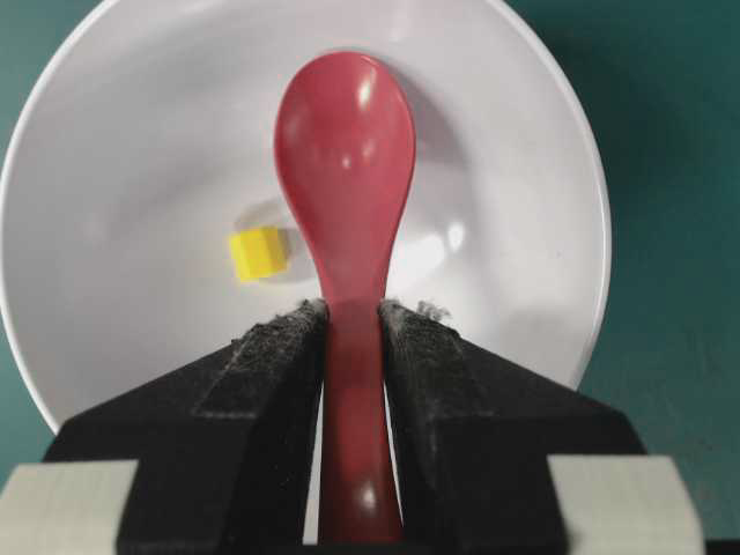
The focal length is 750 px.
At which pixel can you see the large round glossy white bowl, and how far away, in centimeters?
(140,104), 21.8 centimeters

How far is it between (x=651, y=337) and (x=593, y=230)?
0.075m

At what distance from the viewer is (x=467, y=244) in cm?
22.9

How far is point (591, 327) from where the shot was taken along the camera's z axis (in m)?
0.173

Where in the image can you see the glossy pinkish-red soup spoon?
(345,152)

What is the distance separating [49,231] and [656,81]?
188mm

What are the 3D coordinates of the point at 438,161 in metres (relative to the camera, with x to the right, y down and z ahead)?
(0.022, -0.039, 0.229)

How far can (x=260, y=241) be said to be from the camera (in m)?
0.236

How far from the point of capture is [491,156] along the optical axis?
0.211 m

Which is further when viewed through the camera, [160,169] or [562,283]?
[160,169]

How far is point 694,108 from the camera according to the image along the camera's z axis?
0.772ft

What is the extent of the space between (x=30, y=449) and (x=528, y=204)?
193mm

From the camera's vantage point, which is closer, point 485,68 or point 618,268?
point 485,68

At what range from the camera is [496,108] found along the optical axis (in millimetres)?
200

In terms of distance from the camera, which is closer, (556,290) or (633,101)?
(556,290)

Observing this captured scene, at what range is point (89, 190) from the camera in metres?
0.217

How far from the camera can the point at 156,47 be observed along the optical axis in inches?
8.16

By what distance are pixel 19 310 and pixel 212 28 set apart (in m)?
0.092

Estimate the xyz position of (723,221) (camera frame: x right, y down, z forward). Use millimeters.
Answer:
(112, -21, 234)
